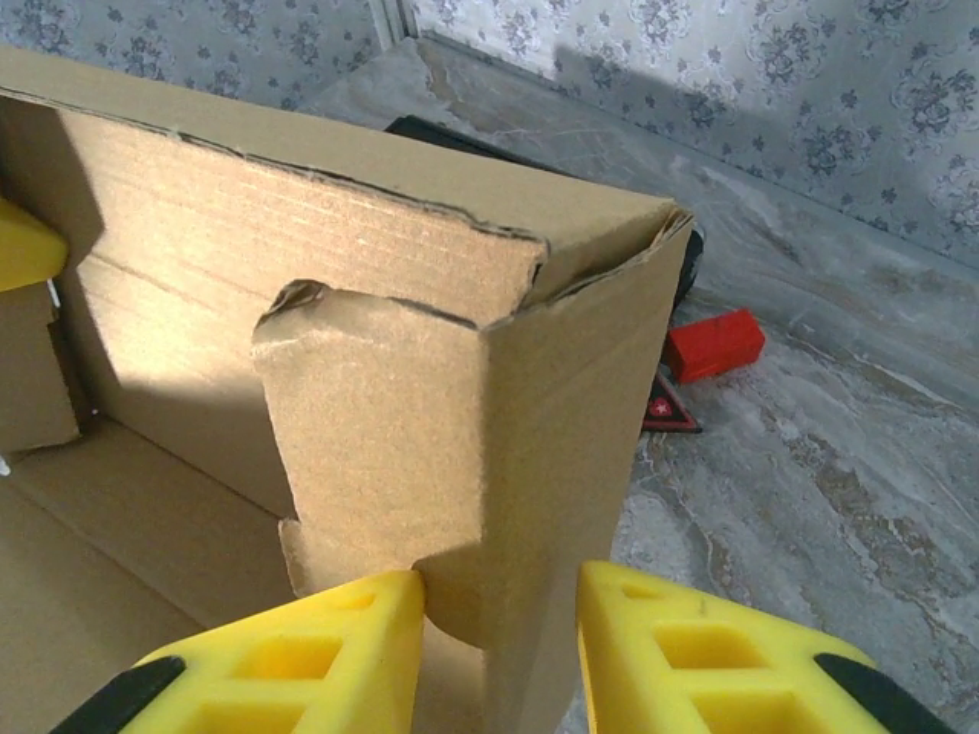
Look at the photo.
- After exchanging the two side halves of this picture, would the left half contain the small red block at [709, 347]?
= yes
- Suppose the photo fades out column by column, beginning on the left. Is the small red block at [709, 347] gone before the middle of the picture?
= no
